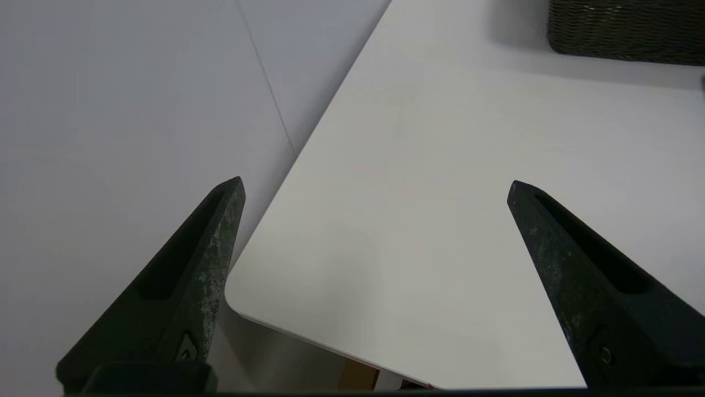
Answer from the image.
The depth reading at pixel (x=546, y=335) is 268 millimetres.
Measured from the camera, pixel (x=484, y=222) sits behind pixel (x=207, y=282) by 245 millimetres.
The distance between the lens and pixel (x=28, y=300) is 197 millimetres.
